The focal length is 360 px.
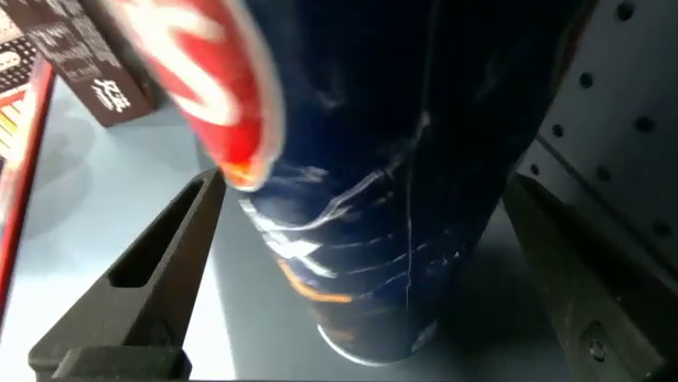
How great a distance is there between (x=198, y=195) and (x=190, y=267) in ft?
0.07

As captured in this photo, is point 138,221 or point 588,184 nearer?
point 588,184

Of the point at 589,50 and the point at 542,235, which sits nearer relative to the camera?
the point at 542,235

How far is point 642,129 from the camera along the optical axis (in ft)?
0.37

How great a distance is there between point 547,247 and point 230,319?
0.516 feet

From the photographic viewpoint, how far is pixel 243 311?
0.19m

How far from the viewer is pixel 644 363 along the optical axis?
0.214 ft

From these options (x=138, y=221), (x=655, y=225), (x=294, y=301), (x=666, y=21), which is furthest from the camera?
(x=138, y=221)

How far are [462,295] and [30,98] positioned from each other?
0.39m

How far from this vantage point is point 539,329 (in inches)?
6.77

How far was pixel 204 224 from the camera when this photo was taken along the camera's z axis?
0.10 meters

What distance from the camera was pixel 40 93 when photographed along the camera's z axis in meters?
0.32

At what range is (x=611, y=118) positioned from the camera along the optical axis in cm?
12.1

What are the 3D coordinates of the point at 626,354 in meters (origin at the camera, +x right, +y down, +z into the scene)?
(0.056, 0.032, 0.069)

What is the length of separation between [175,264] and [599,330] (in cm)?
9.7

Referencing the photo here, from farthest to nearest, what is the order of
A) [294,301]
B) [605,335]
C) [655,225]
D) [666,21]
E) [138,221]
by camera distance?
[138,221] → [294,301] → [655,225] → [666,21] → [605,335]

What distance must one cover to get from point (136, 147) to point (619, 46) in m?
0.29

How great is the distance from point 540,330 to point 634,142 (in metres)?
0.10

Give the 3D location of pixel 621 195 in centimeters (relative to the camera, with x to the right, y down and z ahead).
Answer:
(10.2, 0.2, 12.8)

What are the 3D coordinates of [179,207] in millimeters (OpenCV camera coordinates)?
(-45, 4, 100)

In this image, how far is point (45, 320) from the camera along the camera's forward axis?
0.654ft

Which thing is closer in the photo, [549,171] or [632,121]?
[632,121]

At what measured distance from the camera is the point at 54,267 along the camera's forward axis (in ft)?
0.72
